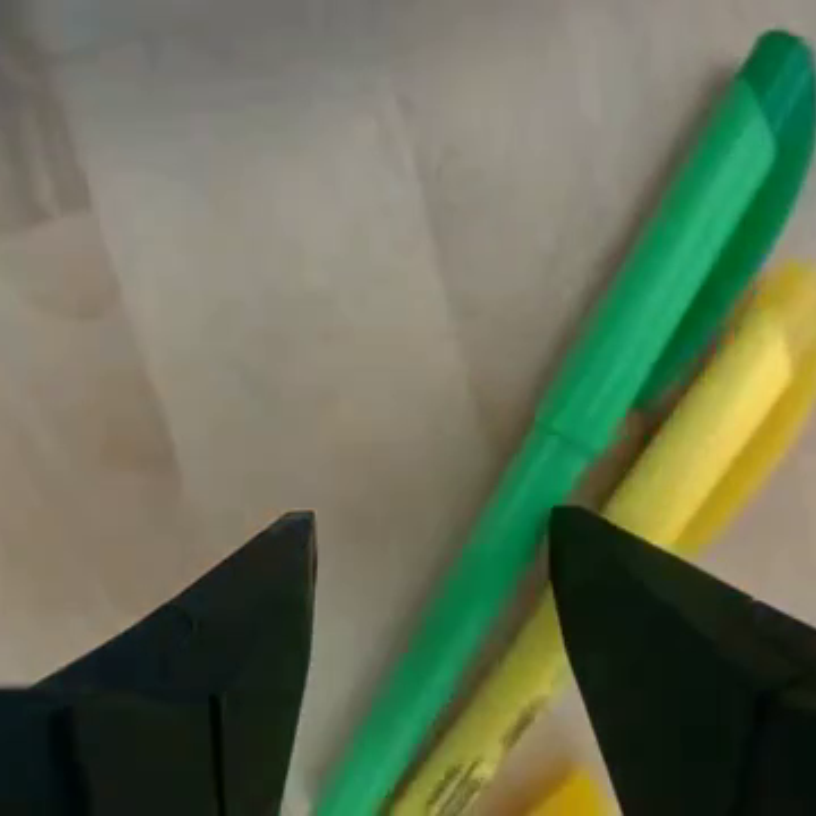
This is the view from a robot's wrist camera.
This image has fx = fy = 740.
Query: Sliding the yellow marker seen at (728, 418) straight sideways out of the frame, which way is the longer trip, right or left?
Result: left
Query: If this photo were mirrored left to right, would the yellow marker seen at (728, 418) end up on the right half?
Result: no
